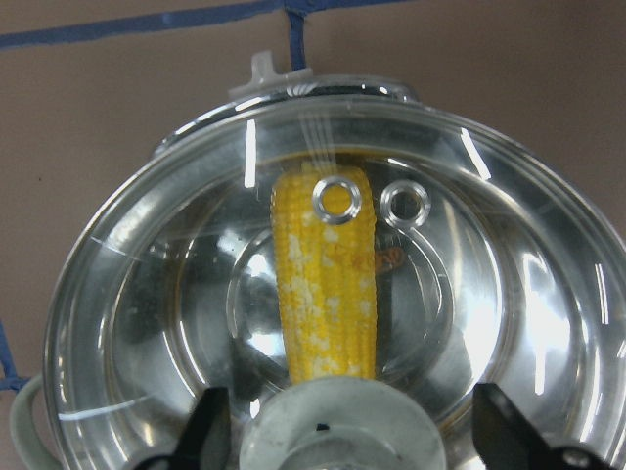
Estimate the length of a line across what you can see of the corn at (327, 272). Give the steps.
True size ~ 4.7 cm
Edge pixels: (277, 276), (373, 269)
Apparent size = sqrt((373 - 277)**2 + (276 - 269)**2) = 96 px
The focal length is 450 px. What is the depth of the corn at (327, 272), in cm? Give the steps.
Depth = focal length * true size / apparent size = 450 * 4.7 / 96 = 22.0 cm
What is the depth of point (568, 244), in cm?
17.2
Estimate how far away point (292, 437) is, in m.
0.14
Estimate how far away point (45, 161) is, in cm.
30.0
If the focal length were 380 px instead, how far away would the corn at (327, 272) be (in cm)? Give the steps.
Depth = focal length * true size / apparent size = 380 * 4.7 / 96 = 18.6 cm
